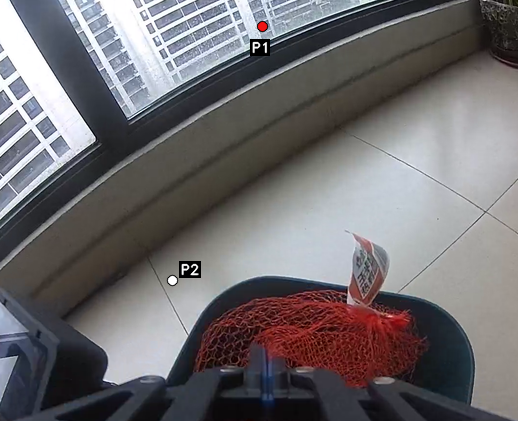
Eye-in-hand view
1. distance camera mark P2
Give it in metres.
0.713 meters
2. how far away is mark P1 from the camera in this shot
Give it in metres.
0.847 meters
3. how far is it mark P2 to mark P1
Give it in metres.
0.657 meters
